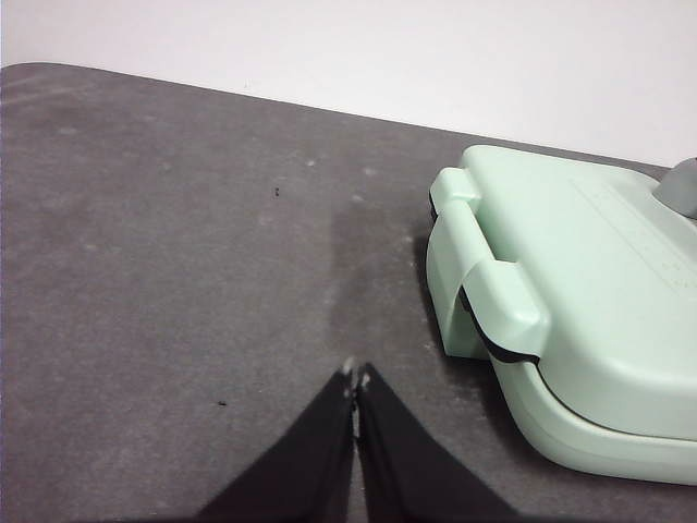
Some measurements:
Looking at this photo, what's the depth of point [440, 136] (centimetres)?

67.3 cm

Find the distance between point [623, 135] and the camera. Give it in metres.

0.736 m

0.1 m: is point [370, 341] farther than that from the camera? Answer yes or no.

Yes

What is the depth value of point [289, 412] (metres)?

0.250 m

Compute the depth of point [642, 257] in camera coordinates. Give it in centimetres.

27.2 cm

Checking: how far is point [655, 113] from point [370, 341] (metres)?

0.649 m

